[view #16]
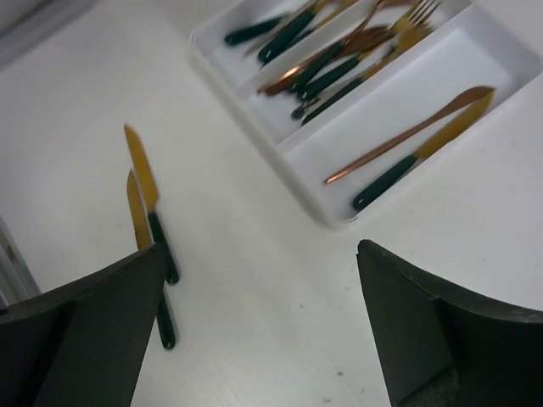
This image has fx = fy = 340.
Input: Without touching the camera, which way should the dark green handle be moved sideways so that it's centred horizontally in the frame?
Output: left
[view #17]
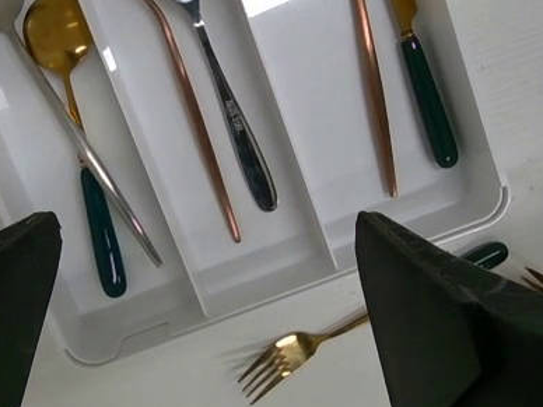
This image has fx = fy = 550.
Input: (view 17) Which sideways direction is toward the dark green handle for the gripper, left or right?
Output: right
